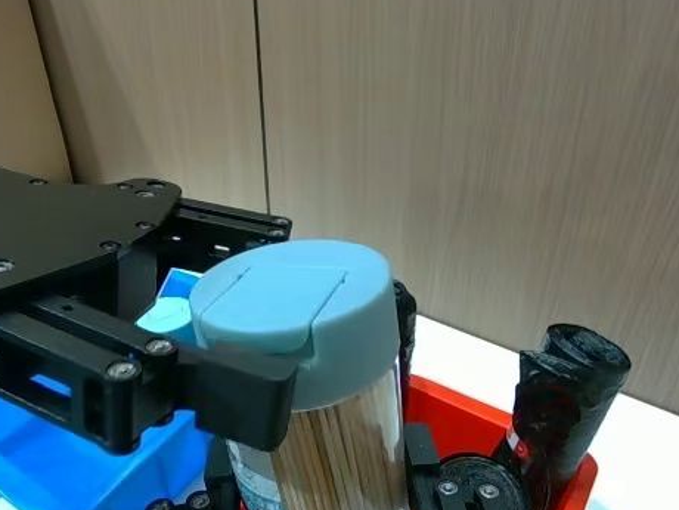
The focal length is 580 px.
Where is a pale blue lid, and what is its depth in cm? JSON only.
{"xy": [312, 300], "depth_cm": 11.7}
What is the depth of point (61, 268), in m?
0.127
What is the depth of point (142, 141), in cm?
80.1
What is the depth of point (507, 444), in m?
0.361
